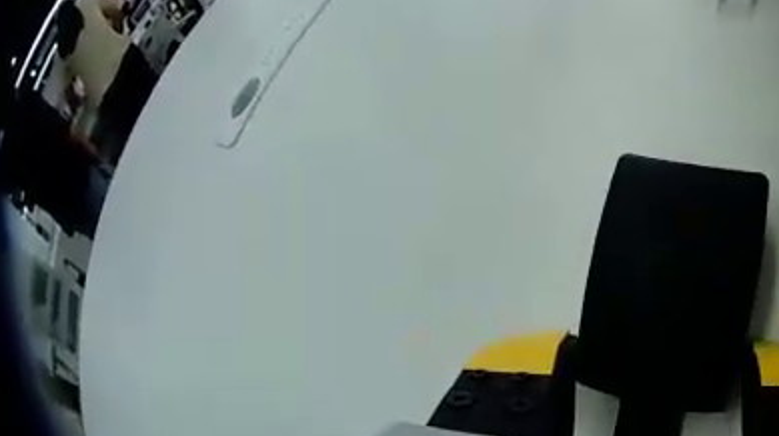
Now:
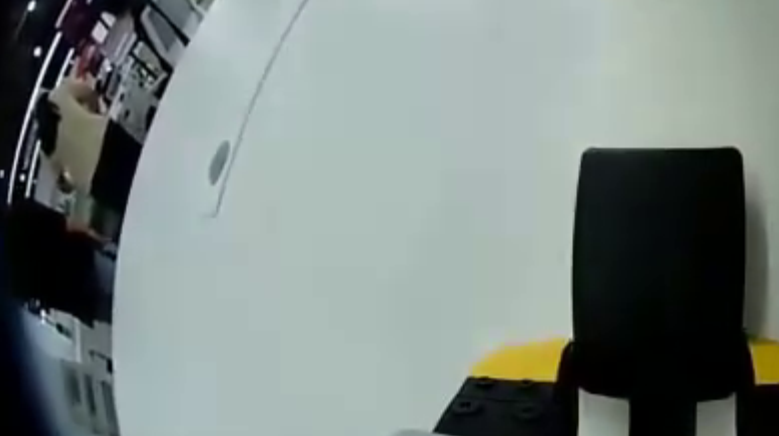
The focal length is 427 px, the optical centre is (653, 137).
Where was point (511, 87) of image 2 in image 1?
[562, 76]
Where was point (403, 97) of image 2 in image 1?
[450, 70]
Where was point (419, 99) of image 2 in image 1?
[466, 75]
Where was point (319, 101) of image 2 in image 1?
[359, 62]
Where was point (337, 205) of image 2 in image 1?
[364, 162]
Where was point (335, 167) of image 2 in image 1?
[367, 126]
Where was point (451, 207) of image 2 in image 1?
[486, 179]
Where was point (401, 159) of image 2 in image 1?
[440, 128]
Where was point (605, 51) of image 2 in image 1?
[658, 57]
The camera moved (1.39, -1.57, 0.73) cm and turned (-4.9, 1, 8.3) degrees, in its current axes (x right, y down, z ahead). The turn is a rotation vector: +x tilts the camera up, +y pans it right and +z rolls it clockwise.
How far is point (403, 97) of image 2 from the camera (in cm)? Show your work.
In image 1: (450, 70)
Lens distortion: too large to triangulate
Depth: about 19.9 cm
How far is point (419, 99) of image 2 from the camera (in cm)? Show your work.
In image 1: (466, 75)
Lens distortion: too large to triangulate
Depth: about 19.6 cm
